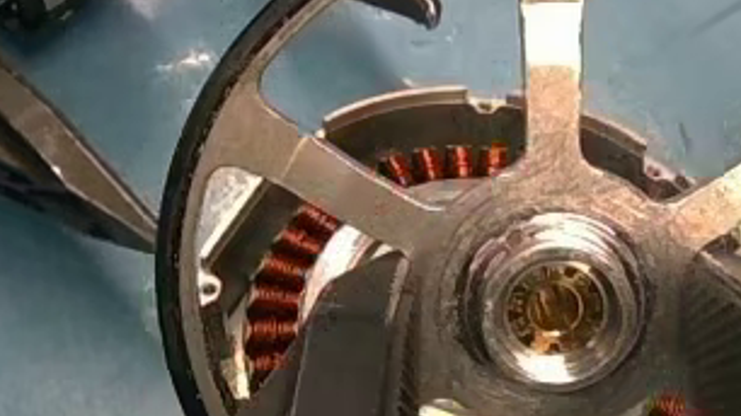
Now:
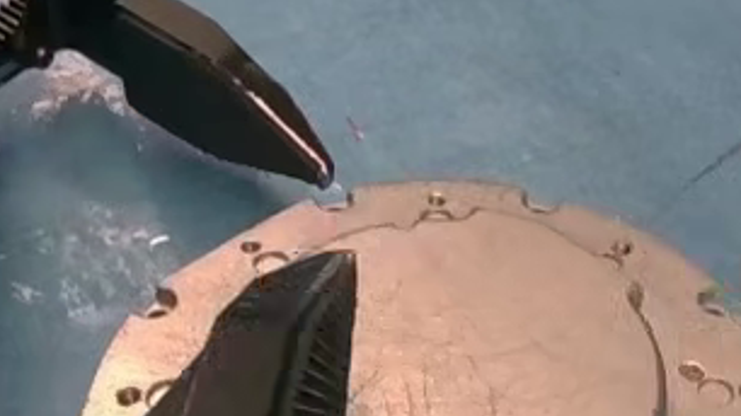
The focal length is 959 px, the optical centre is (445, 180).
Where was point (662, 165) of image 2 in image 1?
[670, 14]
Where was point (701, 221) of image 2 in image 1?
[698, 62]
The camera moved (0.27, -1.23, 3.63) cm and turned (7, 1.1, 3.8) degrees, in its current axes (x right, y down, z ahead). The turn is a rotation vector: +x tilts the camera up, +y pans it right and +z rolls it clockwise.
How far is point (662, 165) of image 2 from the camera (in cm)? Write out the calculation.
Match in image 1: (670, 14)
Lens distortion: small
Corrected for the turn = (670, 14) rotated by (-7, -1.1, -3.8) degrees = (640, 120)
Disparity in y = 120 - 165 = -45 px
Pixels from centre = 120 - 180 = -60 px
Depth = (focal length · move down - pixels from centre · move ahead) / disparity = (959 · (-1.23) - (-60) · 3.63) / (-45) = (-1179.57 - (-217.8)) / (-45) = -961.77 / (-45) = 21.4 cm
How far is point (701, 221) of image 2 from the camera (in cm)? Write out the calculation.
Match in image 1: (698, 62)
Lens distortion: small
Corrected for the turn = (698, 62) rotated by (-7, -1.1, -3.8) degrees = (672, 164)
Disparity in y = 164 - 221 = -57 px
Pixels from centre = 164 - 180 = -16 px
Depth = (focal length · move down - pixels from centre · move ahead) / disparity = (959 · (-1.23) - (-16) · 3.63) / (-57) = (-1179.57 - (-58.08)) / (-57) = -1121.49 / (-57) = 19.7 cm
